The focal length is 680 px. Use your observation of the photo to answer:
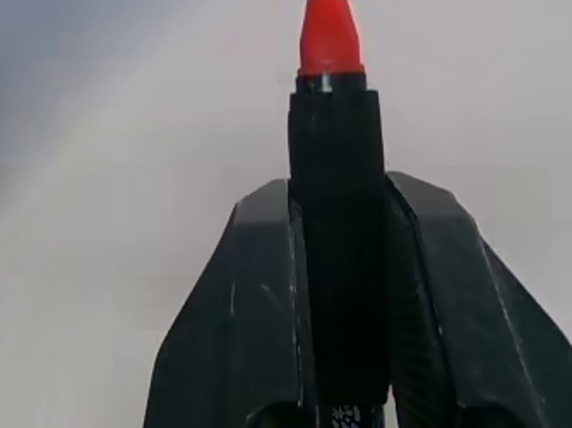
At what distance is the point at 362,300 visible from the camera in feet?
0.290

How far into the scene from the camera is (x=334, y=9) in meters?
0.094

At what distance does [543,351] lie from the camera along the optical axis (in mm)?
66

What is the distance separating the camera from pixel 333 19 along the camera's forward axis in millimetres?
93

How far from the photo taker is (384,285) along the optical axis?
88mm

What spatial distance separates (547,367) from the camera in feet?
0.213

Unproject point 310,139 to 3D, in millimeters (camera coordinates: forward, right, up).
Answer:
(89, 3, 10)

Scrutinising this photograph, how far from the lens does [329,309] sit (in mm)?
89

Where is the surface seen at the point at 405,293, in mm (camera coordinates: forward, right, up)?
(77, 13, -9)

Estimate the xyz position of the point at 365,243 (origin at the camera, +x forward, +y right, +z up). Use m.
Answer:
(0.088, 0.010, -0.004)

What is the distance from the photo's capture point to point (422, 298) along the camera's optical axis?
0.070 meters

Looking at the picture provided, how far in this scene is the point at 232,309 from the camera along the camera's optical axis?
6.9 cm
